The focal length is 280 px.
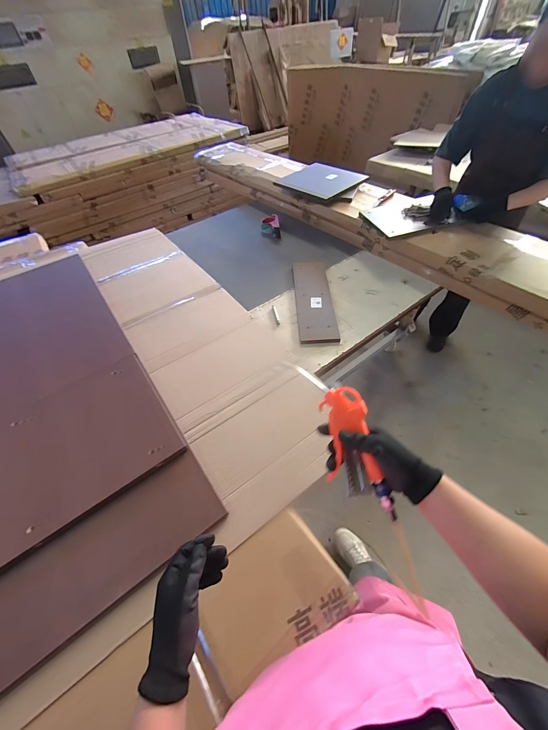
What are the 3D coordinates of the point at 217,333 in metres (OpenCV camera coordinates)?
(-0.174, -0.098, 0.852)

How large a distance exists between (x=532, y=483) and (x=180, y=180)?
117.70 inches

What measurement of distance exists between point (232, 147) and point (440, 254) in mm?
1649

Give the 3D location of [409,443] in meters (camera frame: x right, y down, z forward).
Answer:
(0.689, 0.399, 1.404)

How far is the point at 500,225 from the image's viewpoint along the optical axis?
1.103 metres

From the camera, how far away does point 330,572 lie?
48.0 centimetres

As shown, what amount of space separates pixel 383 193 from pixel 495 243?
56.1 cm

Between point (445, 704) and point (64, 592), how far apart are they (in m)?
0.588

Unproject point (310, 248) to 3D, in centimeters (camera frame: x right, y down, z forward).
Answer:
(17.3, -54.8, 129.4)

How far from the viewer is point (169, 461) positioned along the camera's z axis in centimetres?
58.4

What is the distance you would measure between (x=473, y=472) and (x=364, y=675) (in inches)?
55.06

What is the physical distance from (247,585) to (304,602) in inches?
3.93

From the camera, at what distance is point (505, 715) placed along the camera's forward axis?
0.159m

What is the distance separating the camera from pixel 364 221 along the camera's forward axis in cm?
118.3

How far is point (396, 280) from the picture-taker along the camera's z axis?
1.122 metres

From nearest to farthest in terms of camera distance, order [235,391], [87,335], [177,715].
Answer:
[177,715] → [235,391] → [87,335]

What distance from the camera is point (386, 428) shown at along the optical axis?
58.41 inches

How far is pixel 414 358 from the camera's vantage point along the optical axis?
1.691 m

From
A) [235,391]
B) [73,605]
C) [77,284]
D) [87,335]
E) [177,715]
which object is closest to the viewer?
[177,715]

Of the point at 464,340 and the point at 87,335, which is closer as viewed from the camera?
the point at 87,335

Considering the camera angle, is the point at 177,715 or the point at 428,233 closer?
the point at 177,715

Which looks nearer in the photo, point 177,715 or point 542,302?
point 177,715

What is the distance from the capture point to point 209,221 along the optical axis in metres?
1.603
